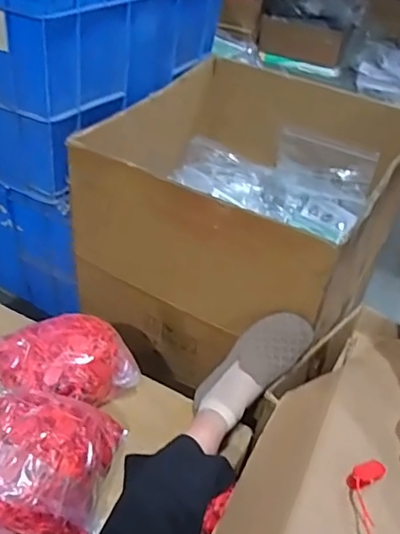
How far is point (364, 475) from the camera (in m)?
0.61
